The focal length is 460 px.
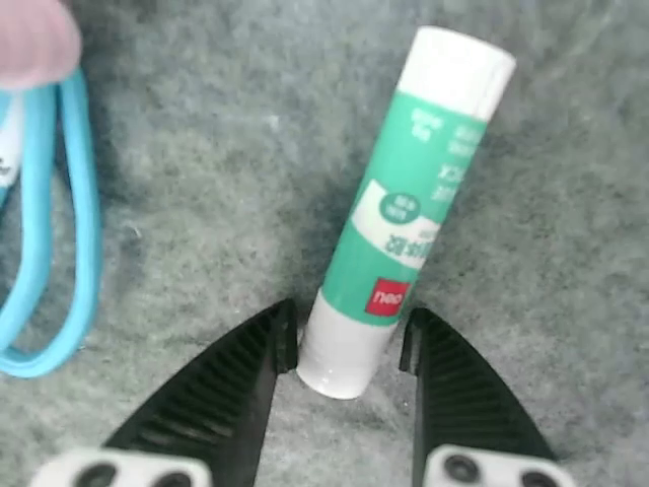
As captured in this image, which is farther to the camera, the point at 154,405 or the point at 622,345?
the point at 622,345

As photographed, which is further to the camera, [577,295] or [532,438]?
[577,295]

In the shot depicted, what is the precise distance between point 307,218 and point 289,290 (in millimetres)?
20

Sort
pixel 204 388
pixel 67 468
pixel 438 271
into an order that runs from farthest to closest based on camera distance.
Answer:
pixel 438 271, pixel 204 388, pixel 67 468

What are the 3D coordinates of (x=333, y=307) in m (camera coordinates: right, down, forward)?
(0.000, 0.015, 0.104)

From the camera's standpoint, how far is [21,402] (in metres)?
0.13

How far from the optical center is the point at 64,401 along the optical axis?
0.13m

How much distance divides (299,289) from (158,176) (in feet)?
0.14

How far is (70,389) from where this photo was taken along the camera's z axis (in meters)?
0.13

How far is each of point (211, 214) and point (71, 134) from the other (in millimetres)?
34

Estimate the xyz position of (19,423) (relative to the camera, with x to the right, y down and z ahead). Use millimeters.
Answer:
(-94, 53, 135)

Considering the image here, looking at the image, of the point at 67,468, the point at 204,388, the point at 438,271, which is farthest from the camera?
the point at 438,271

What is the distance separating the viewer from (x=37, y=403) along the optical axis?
132 mm

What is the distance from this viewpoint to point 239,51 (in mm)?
98

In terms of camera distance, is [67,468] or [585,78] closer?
[67,468]

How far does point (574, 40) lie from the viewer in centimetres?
9.5

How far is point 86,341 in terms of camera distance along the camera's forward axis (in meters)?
0.12

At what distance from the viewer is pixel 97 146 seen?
0.11 m

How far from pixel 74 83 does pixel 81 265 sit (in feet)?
0.13

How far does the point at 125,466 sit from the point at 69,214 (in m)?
0.07

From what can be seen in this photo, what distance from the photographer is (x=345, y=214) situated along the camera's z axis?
11.0cm

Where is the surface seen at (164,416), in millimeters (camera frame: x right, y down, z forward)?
(-32, 32, 85)

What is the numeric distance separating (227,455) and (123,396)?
0.07m
